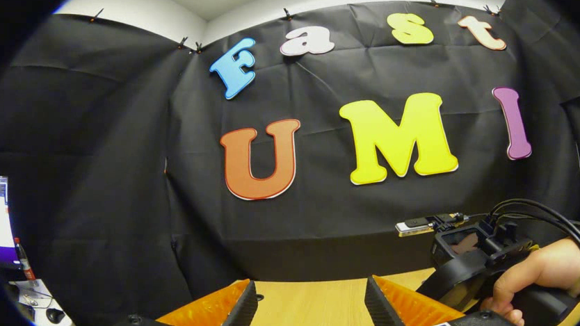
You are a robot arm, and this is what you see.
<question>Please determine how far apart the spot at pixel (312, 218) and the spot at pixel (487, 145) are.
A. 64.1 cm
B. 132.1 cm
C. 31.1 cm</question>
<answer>A. 64.1 cm</answer>
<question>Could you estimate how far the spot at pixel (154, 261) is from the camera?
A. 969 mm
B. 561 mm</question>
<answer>B. 561 mm</answer>
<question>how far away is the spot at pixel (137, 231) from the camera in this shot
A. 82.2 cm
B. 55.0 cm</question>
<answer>B. 55.0 cm</answer>
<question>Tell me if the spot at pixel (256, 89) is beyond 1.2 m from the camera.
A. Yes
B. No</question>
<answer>B. No</answer>
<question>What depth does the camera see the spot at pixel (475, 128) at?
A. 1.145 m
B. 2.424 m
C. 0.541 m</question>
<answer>C. 0.541 m</answer>
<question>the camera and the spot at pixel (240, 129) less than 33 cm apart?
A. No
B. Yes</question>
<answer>A. No</answer>
